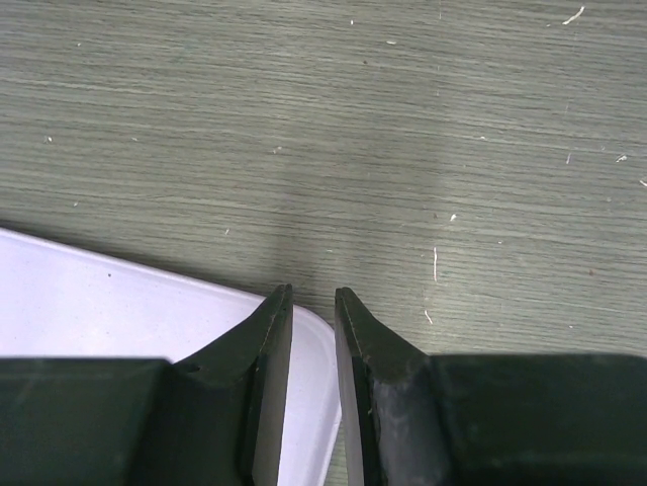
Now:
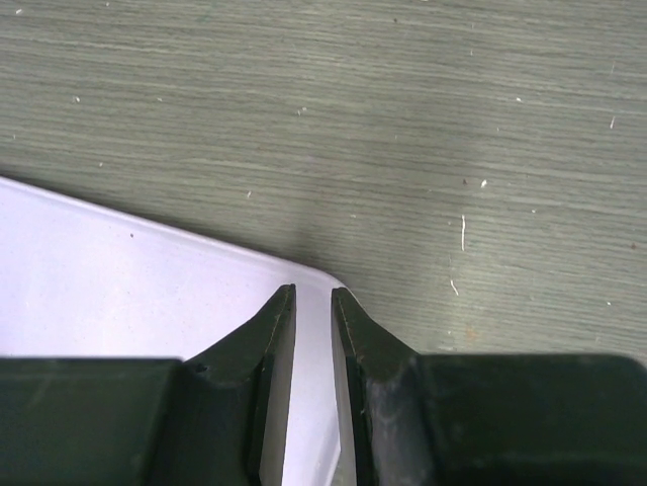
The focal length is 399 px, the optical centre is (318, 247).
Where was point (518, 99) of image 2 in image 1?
[482, 137]
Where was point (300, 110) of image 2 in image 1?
[276, 149]
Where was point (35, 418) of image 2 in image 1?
on the gripper
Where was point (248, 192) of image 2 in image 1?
[226, 230]
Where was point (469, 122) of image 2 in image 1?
[438, 159]
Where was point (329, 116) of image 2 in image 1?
[303, 155]
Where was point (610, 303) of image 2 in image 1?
[571, 326]
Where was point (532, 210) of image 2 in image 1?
[498, 241]
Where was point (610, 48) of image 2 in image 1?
[563, 90]
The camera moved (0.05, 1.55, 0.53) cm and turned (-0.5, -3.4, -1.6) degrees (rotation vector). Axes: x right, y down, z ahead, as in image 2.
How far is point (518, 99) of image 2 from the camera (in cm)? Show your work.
Match in image 1: (482, 137)
Lens distortion: small
Corrected for the turn = (482, 137) rotated by (0.5, 3.4, 1.6) degrees = (514, 135)
Disparity in y = 135 − 99 = 36 px
Pixels from centre = 135 − 247 = -112 px
Depth = (focal length × move down − pixels from centre × move ahead) / disparity = (399 × 1.55 − (-112) × 0.53) / 36 = (618.45 − (-59.36)) / 36 = 677.81 / 36 = 18.8 cm
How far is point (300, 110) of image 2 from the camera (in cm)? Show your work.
Match in image 1: (276, 149)
Lens distortion: small
Corrected for the turn = (276, 149) rotated by (0.5, 3.4, 1.6) degrees = (303, 145)
Disparity in y = 145 − 110 = 35 px
Pixels from centre = 145 − 247 = -102 px
Depth = (focal length × move down − pixels from centre × move ahead) / disparity = (399 × 1.55 − (-102) × 0.53) / 35 = (618.45 − (-54.06)) / 35 = 672.51 / 35 = 19.2 cm
